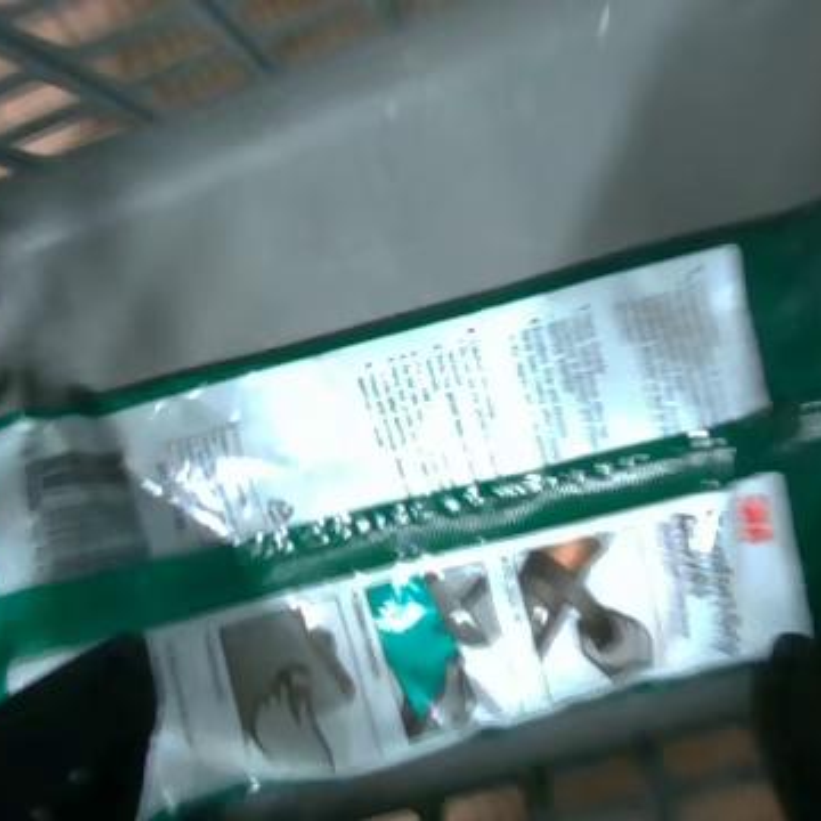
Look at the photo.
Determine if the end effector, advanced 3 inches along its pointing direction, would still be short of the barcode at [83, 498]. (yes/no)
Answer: yes
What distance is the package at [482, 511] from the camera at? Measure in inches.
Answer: 8.9 inches
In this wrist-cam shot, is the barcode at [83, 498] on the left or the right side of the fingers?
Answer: left
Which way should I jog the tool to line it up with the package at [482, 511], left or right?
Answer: right
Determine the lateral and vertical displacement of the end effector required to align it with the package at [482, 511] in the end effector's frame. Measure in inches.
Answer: 0.4 inches to the right, 2.2 inches down
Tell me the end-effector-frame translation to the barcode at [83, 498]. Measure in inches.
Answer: 4.3 inches to the left, 1.9 inches down, 4.5 inches forward
